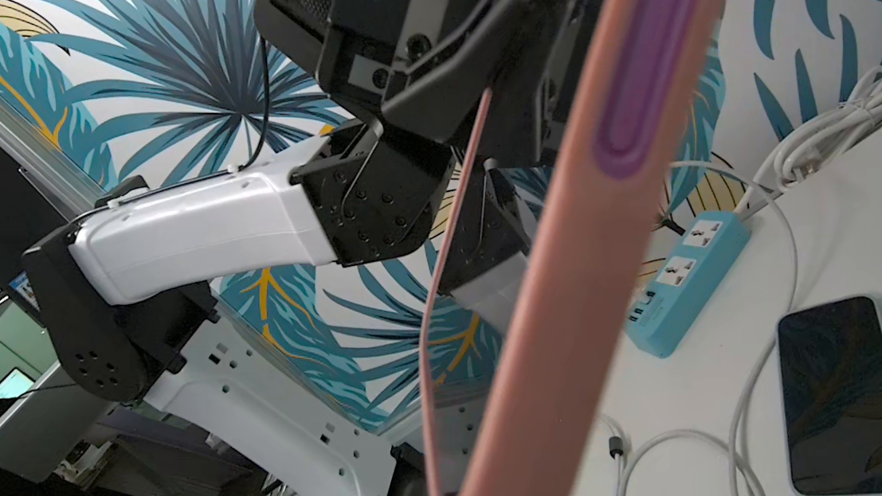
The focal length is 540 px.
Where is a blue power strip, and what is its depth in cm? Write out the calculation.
Pixel: (674, 297)
Opposite edges: (640, 347), (730, 212)
Apparent size = √((730 − 640)² + (347 − 212)²) = 162 px
Physical size ≈ 16.4 cm
Depth = focal length × physical size / apparent size = 540 × 16.4 / 162 = 54.7 cm
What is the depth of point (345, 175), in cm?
25.8
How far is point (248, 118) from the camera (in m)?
0.669
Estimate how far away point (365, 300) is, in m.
0.766
